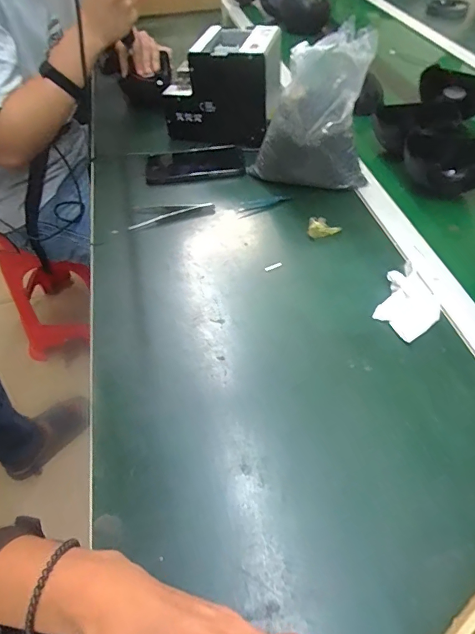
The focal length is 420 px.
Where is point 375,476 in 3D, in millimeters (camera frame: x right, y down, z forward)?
(121, 140, 372)

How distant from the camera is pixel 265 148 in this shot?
62.4cm

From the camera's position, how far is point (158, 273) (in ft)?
1.78

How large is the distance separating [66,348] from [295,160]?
1028 mm

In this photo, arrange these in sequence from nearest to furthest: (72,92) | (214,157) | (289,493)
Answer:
(289,493) → (214,157) → (72,92)

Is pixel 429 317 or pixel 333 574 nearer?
pixel 333 574

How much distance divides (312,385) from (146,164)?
18.68 inches

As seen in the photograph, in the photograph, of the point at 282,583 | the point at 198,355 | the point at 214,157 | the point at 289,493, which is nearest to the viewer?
the point at 282,583

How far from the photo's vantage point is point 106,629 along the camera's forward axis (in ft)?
0.84

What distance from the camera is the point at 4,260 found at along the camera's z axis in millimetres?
1074

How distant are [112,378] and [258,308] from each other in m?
0.18

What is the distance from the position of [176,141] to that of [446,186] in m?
0.46

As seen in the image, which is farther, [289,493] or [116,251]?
[116,251]

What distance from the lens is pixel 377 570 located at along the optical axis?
32.2cm

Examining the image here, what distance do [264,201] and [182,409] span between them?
351 mm

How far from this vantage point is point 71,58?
71.1 centimetres

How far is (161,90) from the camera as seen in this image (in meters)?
0.74

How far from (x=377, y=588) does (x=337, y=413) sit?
0.14m

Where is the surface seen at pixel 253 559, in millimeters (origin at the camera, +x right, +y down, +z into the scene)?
(12, 188, 329)

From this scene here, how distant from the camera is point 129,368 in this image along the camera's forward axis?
1.465 ft

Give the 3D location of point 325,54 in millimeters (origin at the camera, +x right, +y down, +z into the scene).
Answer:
(102, -305, 494)

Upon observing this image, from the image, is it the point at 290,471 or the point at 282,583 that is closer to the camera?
the point at 282,583

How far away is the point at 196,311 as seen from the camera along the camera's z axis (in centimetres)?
49.3
